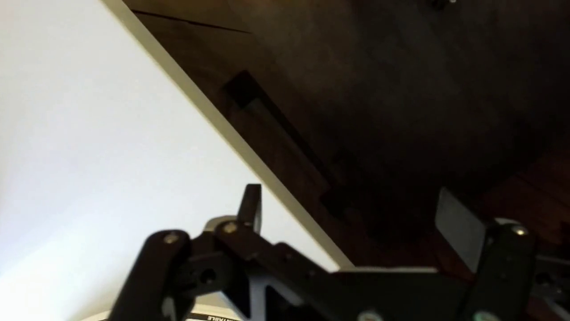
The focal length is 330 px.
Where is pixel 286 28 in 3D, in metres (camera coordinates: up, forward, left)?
(0.432, 1.077, -0.004)

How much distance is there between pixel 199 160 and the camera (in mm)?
291

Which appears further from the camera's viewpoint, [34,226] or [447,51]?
[447,51]

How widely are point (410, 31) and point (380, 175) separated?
0.511 metres

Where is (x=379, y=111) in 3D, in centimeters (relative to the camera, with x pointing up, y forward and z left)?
(17.3, 115.5, -33.3)

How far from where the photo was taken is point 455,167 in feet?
3.961

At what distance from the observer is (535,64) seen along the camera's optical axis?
1065 mm

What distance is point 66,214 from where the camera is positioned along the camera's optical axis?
32.9 centimetres

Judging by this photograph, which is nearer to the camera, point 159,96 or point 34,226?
point 159,96

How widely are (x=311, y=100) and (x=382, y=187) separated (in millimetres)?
433

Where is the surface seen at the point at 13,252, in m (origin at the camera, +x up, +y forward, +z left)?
(-0.100, 0.358, 0.296)

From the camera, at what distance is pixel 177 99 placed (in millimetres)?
273

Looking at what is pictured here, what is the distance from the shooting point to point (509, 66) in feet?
3.518

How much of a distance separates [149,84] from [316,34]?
0.907 meters

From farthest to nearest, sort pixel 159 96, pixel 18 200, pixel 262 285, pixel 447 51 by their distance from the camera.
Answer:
1. pixel 447 51
2. pixel 18 200
3. pixel 159 96
4. pixel 262 285

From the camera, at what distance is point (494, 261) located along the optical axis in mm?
92

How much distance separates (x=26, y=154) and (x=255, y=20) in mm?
898

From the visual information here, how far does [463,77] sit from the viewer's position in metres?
1.094

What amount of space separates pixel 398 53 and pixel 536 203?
0.617m

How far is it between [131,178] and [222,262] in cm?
22.6

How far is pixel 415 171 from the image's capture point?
4.009 ft

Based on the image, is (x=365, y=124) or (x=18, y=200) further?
(x=365, y=124)

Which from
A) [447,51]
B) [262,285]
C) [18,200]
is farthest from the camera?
[447,51]
